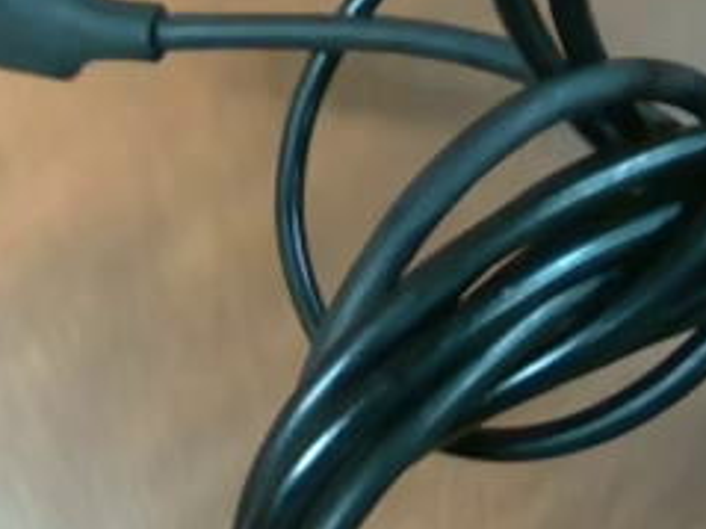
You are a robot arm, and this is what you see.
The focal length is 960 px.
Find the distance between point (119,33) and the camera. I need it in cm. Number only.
12.5
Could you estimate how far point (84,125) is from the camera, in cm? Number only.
22.2
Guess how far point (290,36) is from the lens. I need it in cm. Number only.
15.0
